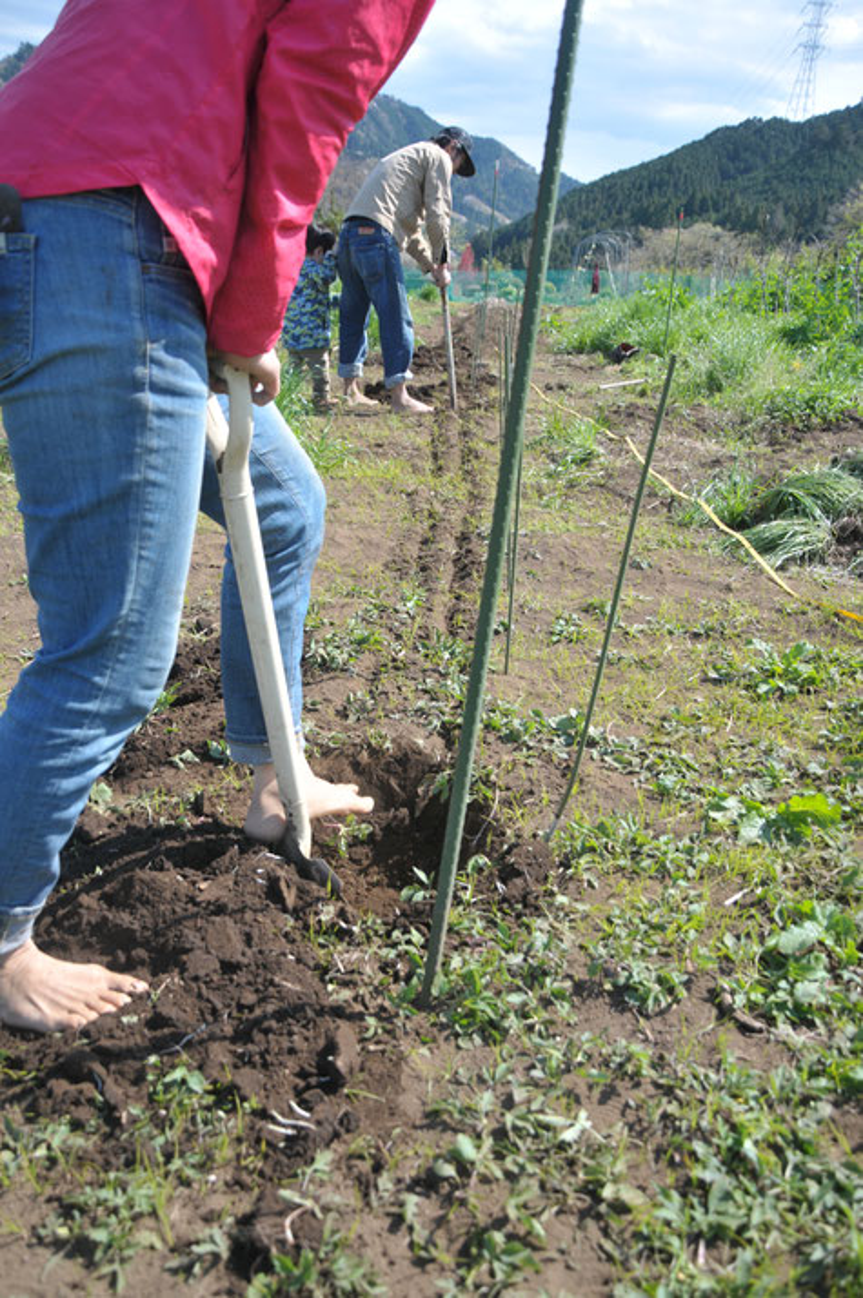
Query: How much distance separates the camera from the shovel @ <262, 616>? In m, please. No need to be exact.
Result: 1.94
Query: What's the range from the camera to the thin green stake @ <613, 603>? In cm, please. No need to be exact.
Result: 219
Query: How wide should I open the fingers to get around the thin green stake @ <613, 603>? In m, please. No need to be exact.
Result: 0.01
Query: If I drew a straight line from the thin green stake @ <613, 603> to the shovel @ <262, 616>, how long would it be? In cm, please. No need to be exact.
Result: 70
